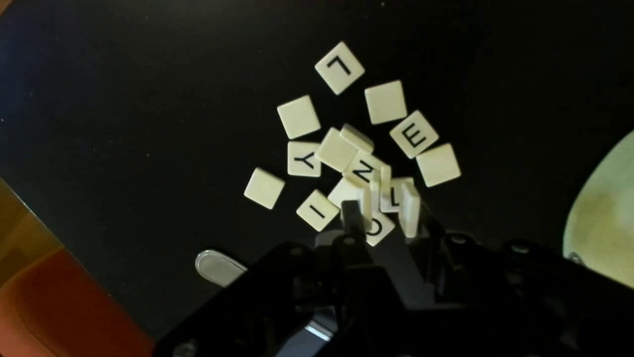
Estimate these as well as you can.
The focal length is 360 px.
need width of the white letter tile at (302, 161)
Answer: ~0.016 m.
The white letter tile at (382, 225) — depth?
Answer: ~0.207 m.
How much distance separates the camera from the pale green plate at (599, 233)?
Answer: ~0.170 m.
